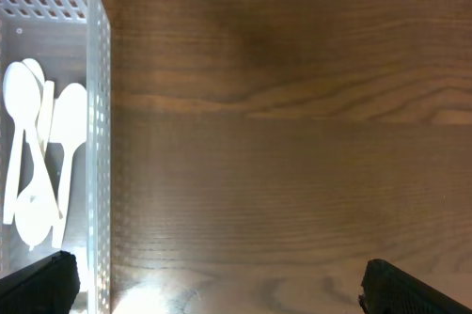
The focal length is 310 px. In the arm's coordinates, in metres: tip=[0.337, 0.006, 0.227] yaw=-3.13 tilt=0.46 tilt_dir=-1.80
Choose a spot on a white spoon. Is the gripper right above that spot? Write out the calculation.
White spoon: at (69, 123)
Going straight down, the gripper lands at: (194, 203)
Offset right in the picture ≈ -0.128 m
Offset up in the picture ≈ 0.083 m
Picture right, in the arm's axes = (cos(yaw), sin(yaw)) = (cos(-3.13), sin(-3.13)) = (-1.000, -0.012)
Picture up, in the arm's axes = (-sin(yaw), cos(yaw)) = (0.012, -1.000)
Move = offset right × picture right + offset up × picture up = -0.128 × (-1.000, -0.012) + 0.083 × (0.012, -1.000) = (0.129, -0.081) m
Goal = tip + move = (0.337, 0.006) + (0.129, -0.081) = (0.466, -0.075) m
Length of the move = √(0.129² + (-0.081)²) = 0.152 m
Lined up (within 0.02 m)? 0.152 ≥ 0.02, so no
